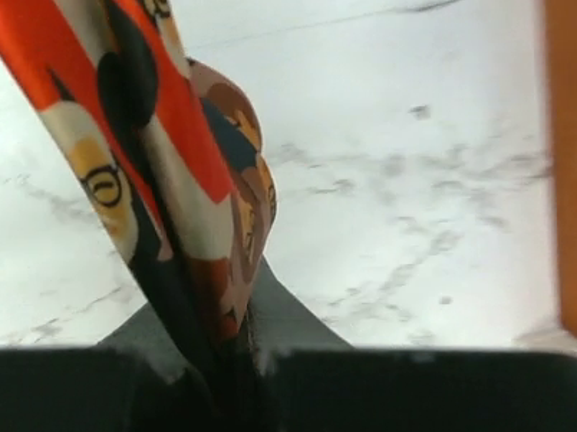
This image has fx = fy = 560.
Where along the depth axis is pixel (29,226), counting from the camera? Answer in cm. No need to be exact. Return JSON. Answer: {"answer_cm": 24}
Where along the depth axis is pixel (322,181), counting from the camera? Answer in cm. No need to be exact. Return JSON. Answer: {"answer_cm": 29}
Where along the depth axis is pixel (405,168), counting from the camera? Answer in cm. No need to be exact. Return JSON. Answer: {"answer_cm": 31}
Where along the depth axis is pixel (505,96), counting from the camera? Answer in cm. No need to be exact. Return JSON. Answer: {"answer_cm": 32}
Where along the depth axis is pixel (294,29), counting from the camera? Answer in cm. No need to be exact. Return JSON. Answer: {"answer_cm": 26}
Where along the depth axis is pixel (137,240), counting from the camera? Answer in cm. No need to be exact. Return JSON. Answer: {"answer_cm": 7}
